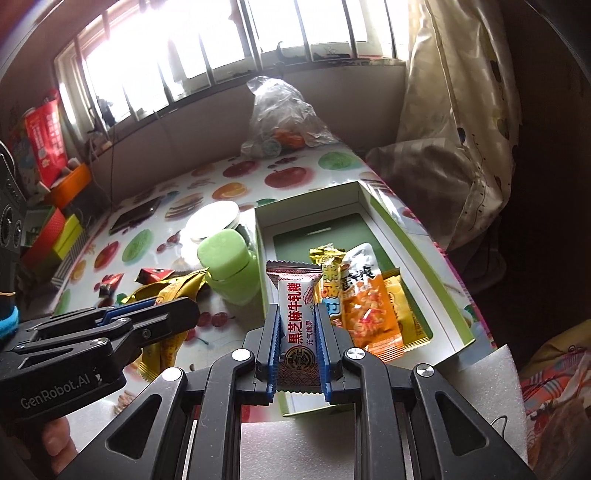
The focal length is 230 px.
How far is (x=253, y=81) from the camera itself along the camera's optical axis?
1.343 feet

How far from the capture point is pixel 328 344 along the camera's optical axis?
0.282ft

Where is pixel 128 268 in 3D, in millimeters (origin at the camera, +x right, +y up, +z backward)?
(-297, -30, -328)

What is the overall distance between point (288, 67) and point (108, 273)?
0.667 metres

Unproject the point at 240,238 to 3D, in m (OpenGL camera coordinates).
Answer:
(-0.052, 0.012, -0.213)

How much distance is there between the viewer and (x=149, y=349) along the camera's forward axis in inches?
4.05

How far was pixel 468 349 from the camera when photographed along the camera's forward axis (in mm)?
142

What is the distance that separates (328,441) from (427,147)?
0.618m

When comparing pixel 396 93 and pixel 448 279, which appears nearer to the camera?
pixel 448 279

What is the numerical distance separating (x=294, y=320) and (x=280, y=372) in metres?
0.026

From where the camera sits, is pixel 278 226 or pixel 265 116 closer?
pixel 278 226

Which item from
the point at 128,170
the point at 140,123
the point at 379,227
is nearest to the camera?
the point at 379,227

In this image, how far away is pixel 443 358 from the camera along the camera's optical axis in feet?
0.474

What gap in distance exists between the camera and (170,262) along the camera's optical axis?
312 millimetres

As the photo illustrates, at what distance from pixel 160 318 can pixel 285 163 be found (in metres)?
0.442

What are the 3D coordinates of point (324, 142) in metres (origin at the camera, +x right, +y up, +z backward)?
(0.065, 0.237, -0.451)

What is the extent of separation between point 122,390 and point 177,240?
25.2cm

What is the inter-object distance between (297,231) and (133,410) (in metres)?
0.266

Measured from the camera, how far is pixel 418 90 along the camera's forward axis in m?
0.462

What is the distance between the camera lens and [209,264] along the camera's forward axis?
196mm

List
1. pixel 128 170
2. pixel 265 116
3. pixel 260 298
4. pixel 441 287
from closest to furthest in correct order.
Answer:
1. pixel 441 287
2. pixel 260 298
3. pixel 265 116
4. pixel 128 170

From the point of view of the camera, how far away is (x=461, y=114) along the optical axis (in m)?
0.350
